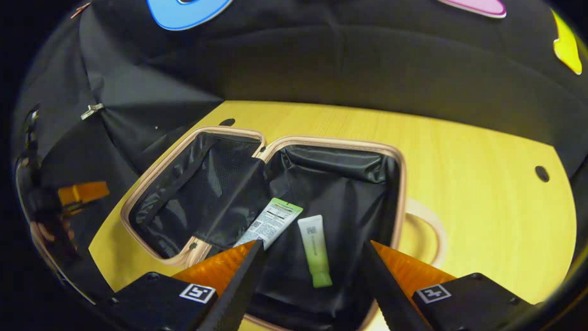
Looking through the camera, the open suitcase at pixel (x=347, y=191) is about 32.5 cm away.
Comparing the spot at (x=246, y=31) with the spot at (x=198, y=281), the nearer to the camera is the spot at (x=198, y=281).
The z-distance from the camera to the spot at (x=420, y=146) is 37.0 cm.
